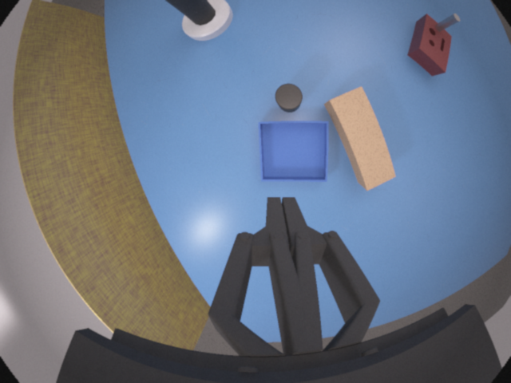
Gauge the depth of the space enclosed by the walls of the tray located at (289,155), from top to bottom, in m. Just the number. 0.018
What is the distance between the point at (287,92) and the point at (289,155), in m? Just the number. 0.102
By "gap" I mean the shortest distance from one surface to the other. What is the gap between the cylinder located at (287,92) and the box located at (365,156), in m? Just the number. 0.035
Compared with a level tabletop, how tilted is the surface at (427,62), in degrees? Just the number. 89
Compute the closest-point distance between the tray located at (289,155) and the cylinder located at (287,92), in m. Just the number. 0.014
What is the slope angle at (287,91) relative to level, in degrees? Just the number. 0
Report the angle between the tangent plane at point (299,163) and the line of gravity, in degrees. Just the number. 90
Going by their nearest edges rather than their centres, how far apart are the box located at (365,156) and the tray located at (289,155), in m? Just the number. 0.010
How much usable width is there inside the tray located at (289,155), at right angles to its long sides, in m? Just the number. 0.085
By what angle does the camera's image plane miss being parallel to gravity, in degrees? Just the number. 68
